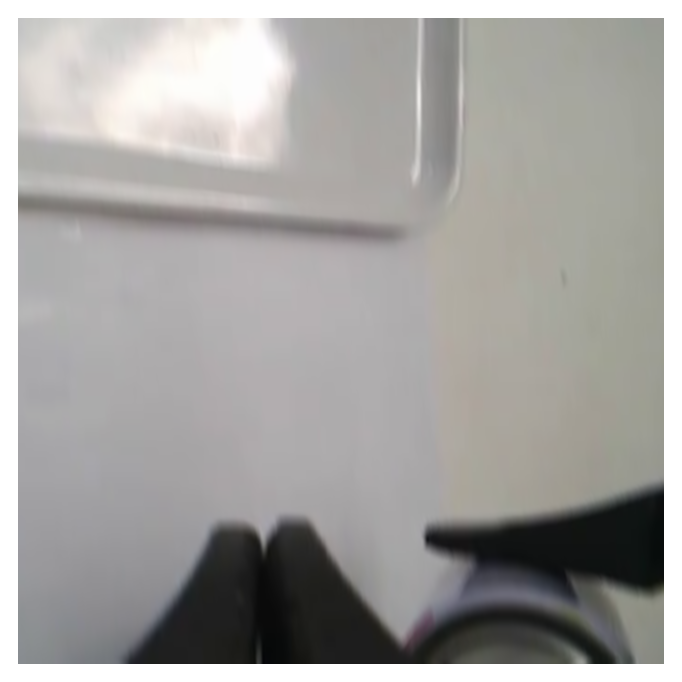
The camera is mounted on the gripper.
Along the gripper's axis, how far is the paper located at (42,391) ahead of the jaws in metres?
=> ~0.160 m.
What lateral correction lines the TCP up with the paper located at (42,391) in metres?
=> Left 0.068 m.
